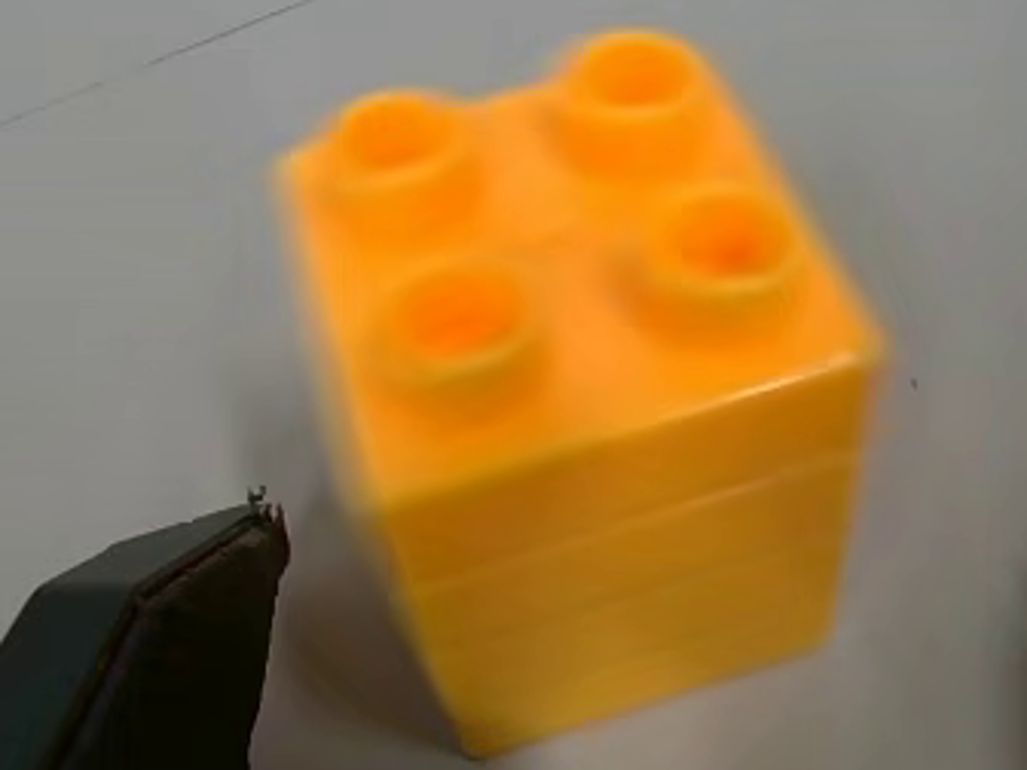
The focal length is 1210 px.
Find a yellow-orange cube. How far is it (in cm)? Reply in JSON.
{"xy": [579, 380], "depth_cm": 7.3}
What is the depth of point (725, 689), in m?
0.096
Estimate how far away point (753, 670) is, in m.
0.097
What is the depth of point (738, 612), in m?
0.086
